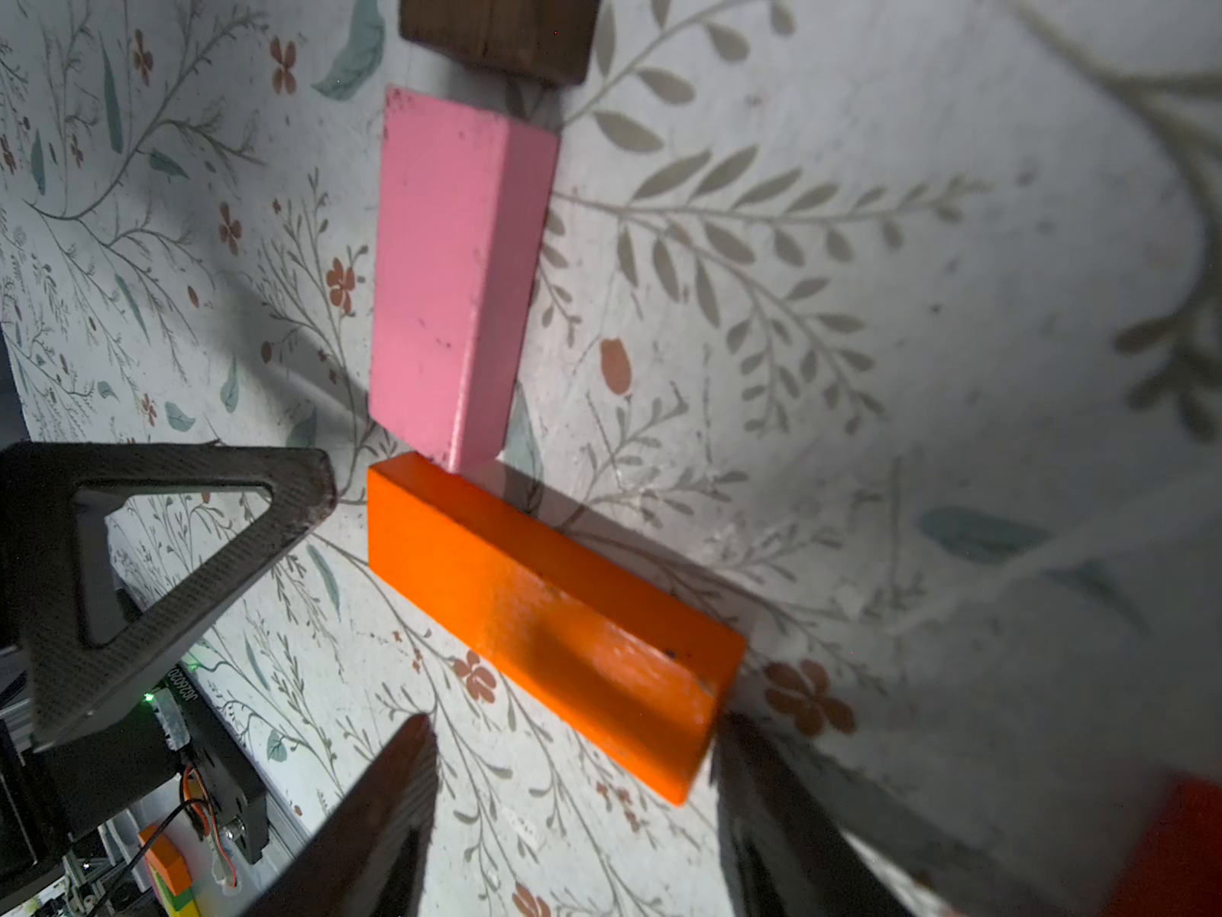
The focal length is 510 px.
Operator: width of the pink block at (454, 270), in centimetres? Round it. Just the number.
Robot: 3
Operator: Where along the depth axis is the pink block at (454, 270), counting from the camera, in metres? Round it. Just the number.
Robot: 0.09
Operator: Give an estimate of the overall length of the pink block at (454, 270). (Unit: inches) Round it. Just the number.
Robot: 2
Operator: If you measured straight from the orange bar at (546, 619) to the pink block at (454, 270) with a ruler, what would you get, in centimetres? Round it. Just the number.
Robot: 6
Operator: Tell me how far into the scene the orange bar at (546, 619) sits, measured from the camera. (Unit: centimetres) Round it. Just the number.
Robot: 9
